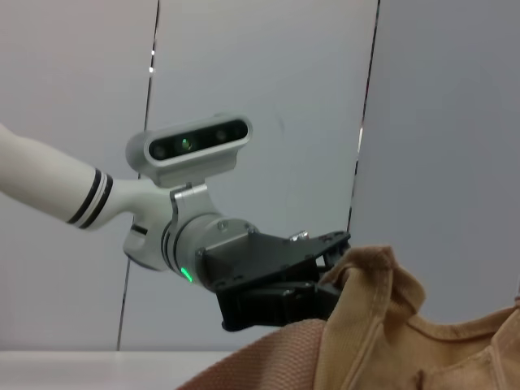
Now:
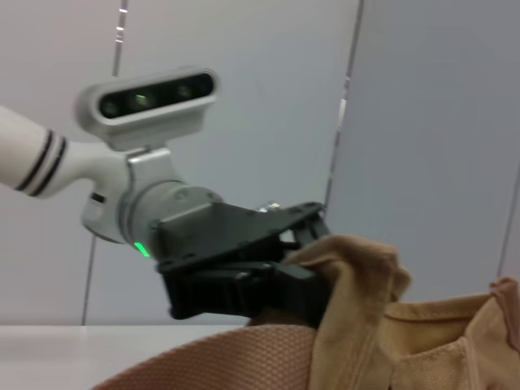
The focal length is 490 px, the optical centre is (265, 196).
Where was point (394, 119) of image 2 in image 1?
[411, 149]
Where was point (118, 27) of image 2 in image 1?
[150, 68]
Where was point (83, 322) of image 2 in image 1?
[118, 348]
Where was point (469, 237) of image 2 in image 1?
[487, 261]
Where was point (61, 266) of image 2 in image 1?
[97, 293]
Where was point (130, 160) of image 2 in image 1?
[174, 196]
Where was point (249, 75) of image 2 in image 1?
[270, 110]
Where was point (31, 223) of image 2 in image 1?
[70, 253]
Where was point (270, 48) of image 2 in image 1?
[291, 84]
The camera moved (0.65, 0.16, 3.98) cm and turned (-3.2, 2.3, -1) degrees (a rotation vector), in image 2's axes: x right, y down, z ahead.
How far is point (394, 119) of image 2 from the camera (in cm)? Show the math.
In image 1: (411, 149)
Lens distortion: small
Without the rotation = (411, 149) rotated by (3.2, -2.3, 1) degrees = (392, 124)
Shift in y = 124 − 119 = 5 px, too small to triangulate
Estimated depth ≈ 79.5 cm
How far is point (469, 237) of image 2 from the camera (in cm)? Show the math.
In image 1: (487, 261)
Lens distortion: small
Without the rotation = (487, 261) rotated by (3.2, -2.3, 1) degrees = (462, 236)
Shift in x = 462 − 469 = -7 px, too small to triangulate
Estimated depth ≈ 64.7 cm
